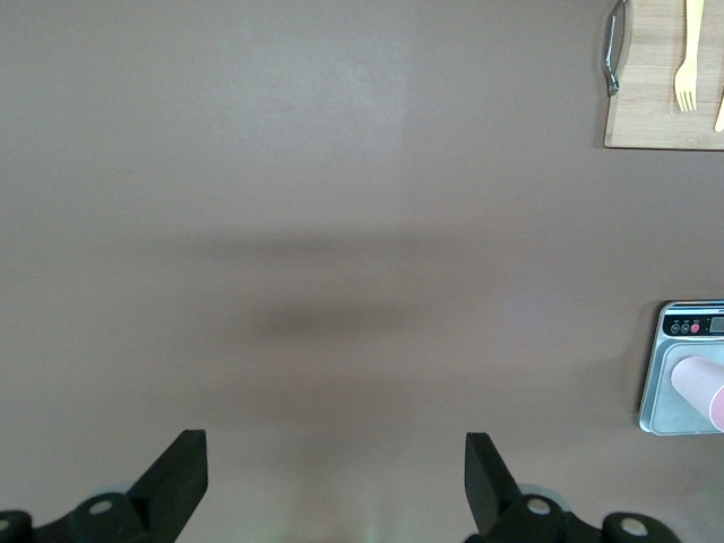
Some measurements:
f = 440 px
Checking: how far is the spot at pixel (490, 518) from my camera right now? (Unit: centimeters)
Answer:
12.1 centimeters
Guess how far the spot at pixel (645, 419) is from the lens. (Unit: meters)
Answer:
0.627 meters
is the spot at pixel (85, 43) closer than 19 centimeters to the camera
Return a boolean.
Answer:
False
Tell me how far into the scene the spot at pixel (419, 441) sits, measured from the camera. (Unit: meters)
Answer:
0.629 meters
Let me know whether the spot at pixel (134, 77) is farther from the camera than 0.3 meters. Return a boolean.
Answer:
True
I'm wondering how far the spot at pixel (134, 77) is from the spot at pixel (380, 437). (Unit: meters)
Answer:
0.544 meters
